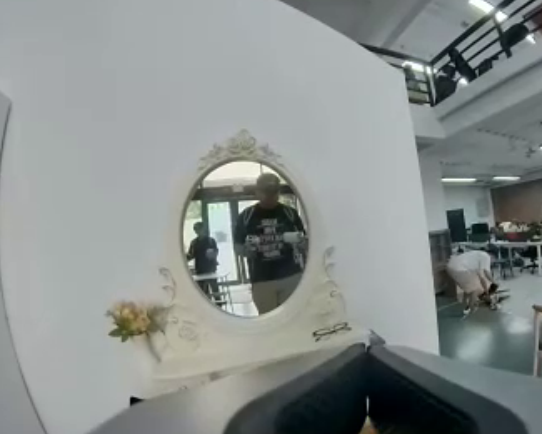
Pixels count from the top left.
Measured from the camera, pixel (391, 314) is 93 centimeters away.
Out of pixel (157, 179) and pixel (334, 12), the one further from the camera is pixel (334, 12).
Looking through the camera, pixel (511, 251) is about 376 centimeters away.
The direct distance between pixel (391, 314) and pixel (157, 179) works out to 103 centimeters.
